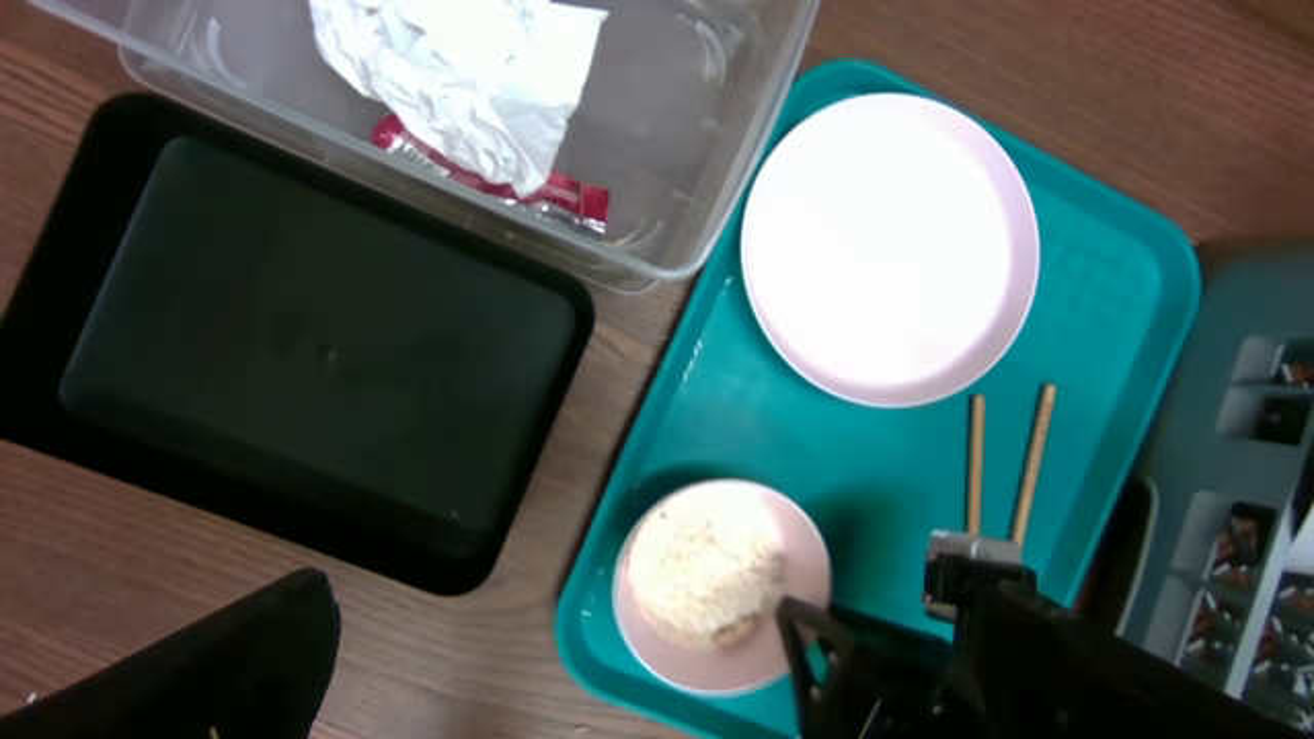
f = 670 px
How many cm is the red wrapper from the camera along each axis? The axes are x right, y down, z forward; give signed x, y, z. -4.8, -9.0, 35.2
